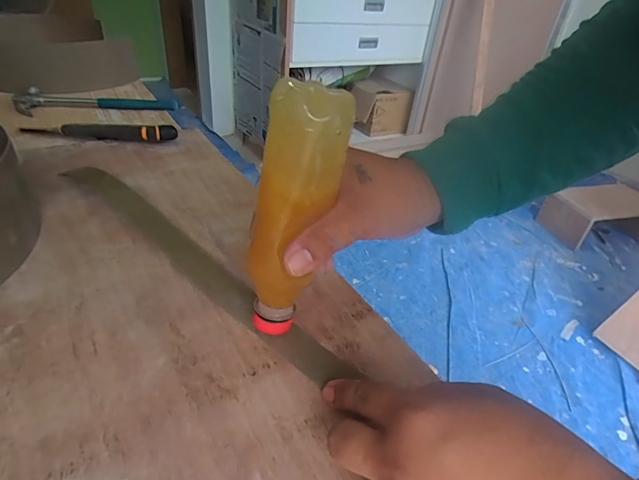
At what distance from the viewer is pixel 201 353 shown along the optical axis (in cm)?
28.4

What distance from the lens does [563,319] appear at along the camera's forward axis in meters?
1.247

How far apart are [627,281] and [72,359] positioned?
69.78 inches

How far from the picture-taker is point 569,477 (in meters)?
0.152

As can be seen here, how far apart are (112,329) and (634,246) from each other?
193.7cm

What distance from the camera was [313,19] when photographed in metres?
1.569

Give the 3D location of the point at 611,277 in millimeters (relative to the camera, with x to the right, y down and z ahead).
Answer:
(1078, 136, 1452)

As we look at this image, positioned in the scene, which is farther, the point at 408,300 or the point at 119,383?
the point at 408,300

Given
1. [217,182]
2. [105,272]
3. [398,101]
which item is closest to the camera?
[105,272]

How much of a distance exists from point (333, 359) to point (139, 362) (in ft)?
0.449

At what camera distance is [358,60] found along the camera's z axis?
1.781 meters

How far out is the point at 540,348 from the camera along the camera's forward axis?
3.745 ft

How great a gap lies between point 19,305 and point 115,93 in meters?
0.600

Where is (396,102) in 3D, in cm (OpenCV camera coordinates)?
(39.2, -70.3, 201.6)

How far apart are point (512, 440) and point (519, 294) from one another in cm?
129.7

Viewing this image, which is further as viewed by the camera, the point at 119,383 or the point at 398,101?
the point at 398,101

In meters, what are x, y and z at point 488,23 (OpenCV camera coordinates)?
(0.728, -0.933, 1.697)

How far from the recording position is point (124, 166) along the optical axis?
50.4cm

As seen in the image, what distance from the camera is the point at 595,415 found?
0.978 m

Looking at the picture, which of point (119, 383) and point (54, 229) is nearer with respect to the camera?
point (119, 383)

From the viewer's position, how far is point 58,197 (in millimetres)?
435

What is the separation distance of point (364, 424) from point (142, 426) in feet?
0.443

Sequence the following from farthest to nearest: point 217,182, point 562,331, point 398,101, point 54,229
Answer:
point 398,101
point 562,331
point 217,182
point 54,229
